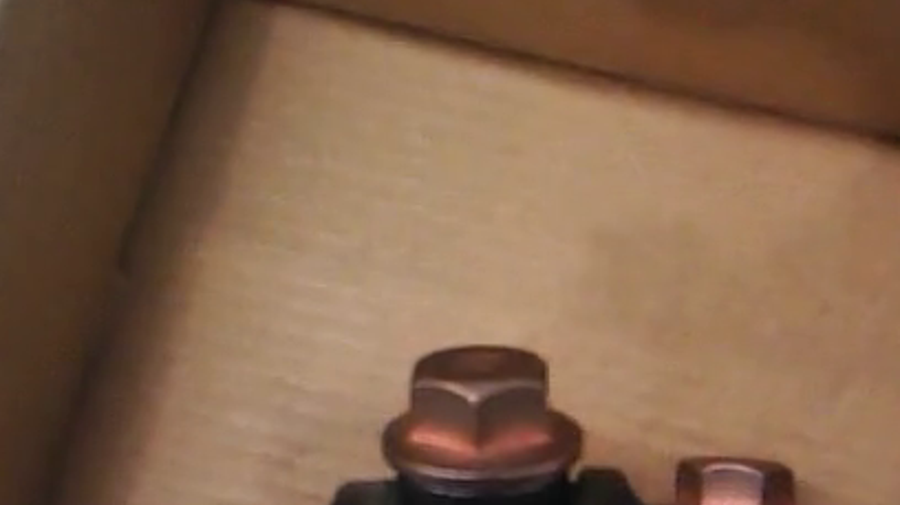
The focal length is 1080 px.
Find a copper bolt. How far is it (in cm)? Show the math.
Location: (740, 499)
Edge pixels: (676, 498), (795, 498)
Span in the image = 795 - 676 = 119 px
Actual span ~ 1.7 cm
Distance from the camera = focal length * actual span / span in the image = 1080 * 1.7 / 119 = 15.4 cm
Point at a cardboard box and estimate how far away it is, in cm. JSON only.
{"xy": [303, 109], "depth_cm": 18.3}
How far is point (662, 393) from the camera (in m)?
0.17
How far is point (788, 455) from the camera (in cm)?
17.0
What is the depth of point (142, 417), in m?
0.18
